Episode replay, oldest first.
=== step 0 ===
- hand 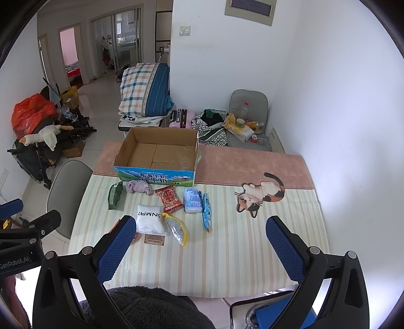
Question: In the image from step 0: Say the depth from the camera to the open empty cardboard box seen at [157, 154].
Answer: 75 centimeters

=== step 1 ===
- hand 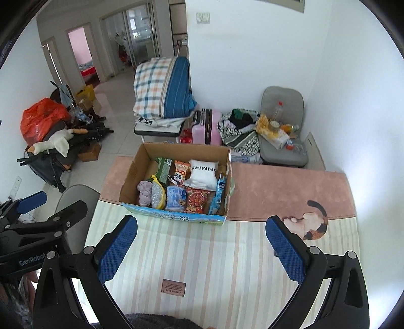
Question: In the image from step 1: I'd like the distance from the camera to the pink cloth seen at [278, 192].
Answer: 56 centimeters

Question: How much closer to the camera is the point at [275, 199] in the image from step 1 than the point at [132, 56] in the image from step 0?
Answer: 257 centimeters

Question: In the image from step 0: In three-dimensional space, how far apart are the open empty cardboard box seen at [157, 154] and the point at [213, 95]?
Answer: 93 centimeters

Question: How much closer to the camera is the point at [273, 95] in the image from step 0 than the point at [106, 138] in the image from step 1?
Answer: 58 centimeters

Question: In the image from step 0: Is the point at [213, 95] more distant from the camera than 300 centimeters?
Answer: no

